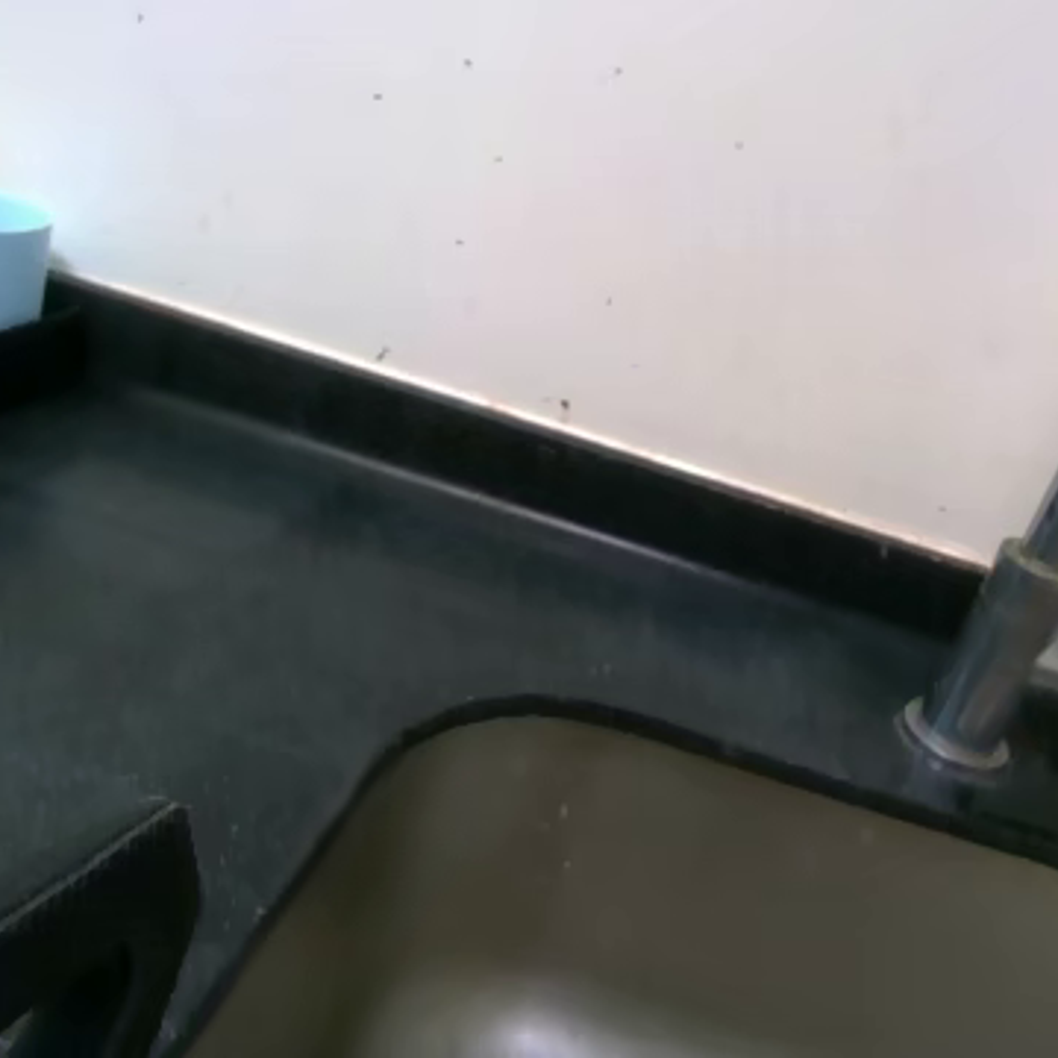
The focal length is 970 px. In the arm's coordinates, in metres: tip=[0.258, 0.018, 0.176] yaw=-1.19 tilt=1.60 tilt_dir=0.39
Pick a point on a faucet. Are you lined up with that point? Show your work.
Faucet: at (1024, 650)
Spot straight below the gripper: below the picture
Error right in the picture: about 0.182 m
Error up in the picture: about 0.278 m
Picture right, in the arm's axes = (cos(yaw), sin(yaw)) = (cos(-1.19), sin(-1.19)) = (0.372, -0.928)
Picture up, in the arm's axes = (-sin(yaw), cos(yaw)) = (0.928, 0.372)
Move = error right * picture right + error up * picture up = 0.182 * (0.372, -0.928) + 0.278 * (0.928, 0.372) = (0.326, -0.065) m
New position = tip + move = (0.258, 0.018) + (0.326, -0.065) = (0.584, -0.047) m
Length of the move = sqrt(0.326^2 + (-0.065)^2) = 0.332 m
Lined up (within 0.02 m)? 0.332 >= 0.02, so no
